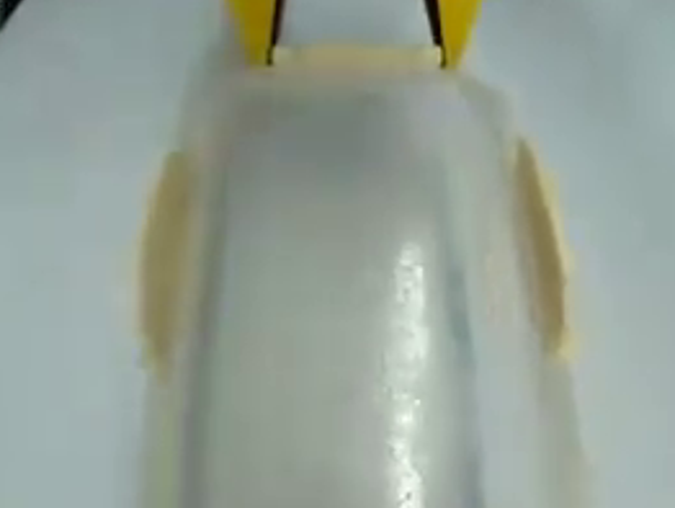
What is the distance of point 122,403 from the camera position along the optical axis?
0.189 meters

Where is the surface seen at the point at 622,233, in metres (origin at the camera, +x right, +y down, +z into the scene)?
(0.151, -0.015, 0.265)

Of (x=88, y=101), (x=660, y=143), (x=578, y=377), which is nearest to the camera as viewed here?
(x=578, y=377)

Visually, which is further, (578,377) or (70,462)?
(578,377)

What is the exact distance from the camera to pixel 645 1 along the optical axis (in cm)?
45.1

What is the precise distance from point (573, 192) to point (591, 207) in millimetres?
13

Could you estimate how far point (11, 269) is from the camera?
213mm

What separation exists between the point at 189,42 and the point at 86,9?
9.6 cm

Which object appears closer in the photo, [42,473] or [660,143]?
[42,473]

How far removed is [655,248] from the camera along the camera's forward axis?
0.864 ft

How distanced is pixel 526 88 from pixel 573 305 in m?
0.153

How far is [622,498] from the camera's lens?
0.188m

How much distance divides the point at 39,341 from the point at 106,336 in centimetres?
3.0

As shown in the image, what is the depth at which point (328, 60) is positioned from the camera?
0.192 metres

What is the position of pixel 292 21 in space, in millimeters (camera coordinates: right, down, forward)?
(-29, -148, 325)

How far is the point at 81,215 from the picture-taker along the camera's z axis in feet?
0.759

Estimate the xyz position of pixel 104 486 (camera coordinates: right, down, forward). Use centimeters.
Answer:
(-8.6, 8.0, 17.1)

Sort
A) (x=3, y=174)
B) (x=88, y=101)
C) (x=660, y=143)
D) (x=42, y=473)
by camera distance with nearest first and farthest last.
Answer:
(x=42, y=473), (x=3, y=174), (x=88, y=101), (x=660, y=143)

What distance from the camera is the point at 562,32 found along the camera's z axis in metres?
0.370

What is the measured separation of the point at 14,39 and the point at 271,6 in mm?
235

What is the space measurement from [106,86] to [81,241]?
0.105 meters

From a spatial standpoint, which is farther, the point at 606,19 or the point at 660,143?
the point at 606,19

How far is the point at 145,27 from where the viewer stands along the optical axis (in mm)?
311
